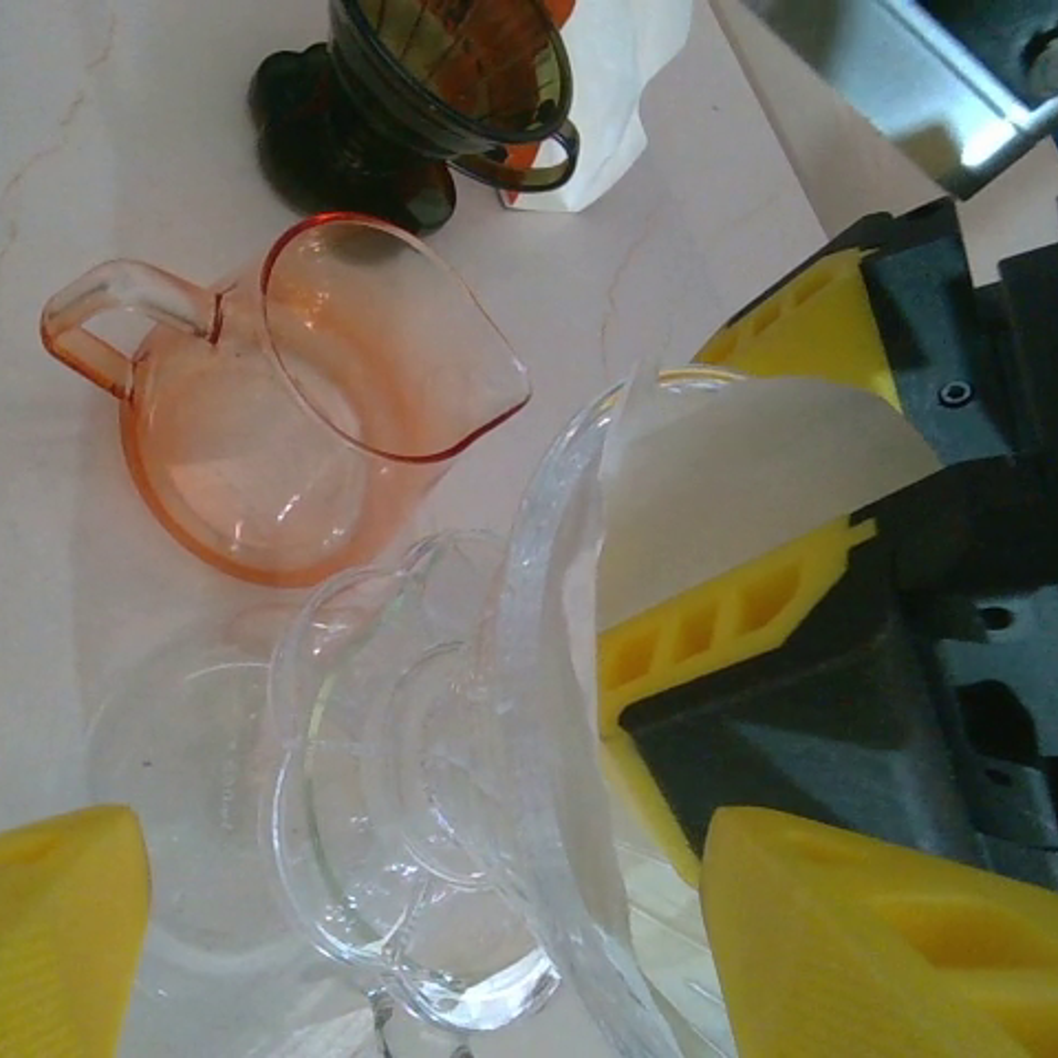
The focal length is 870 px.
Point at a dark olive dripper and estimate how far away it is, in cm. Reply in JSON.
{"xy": [419, 87], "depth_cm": 28.3}
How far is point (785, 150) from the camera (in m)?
0.64
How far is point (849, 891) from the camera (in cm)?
7.1
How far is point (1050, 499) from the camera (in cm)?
8.8
